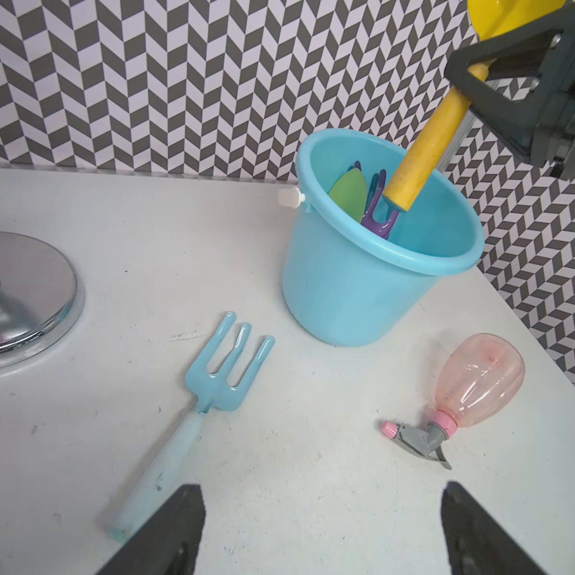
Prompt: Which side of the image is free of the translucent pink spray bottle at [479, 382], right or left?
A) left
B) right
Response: A

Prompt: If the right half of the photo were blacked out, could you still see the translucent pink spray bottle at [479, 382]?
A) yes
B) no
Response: B

